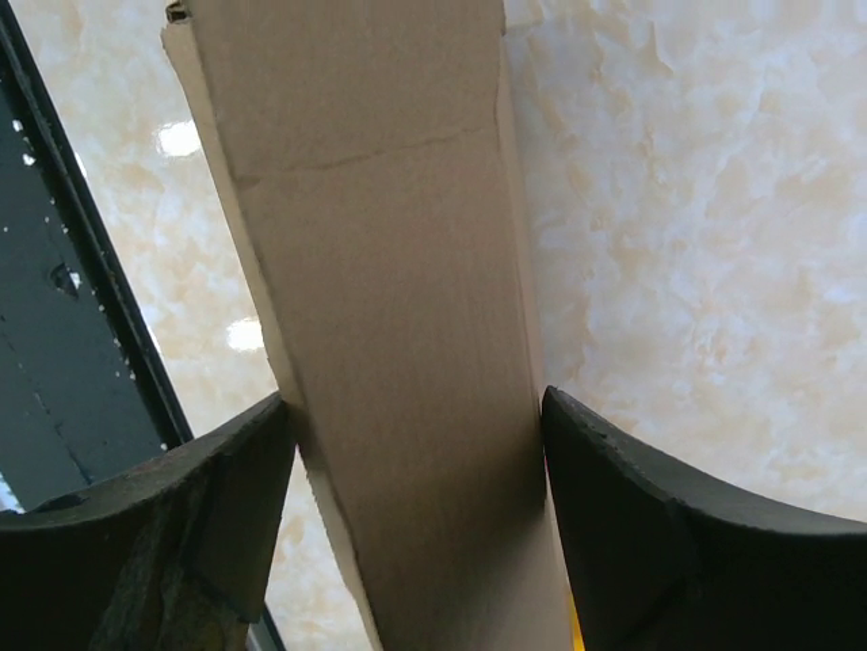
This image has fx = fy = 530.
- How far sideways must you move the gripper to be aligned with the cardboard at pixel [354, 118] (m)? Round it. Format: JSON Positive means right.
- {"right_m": -0.01}
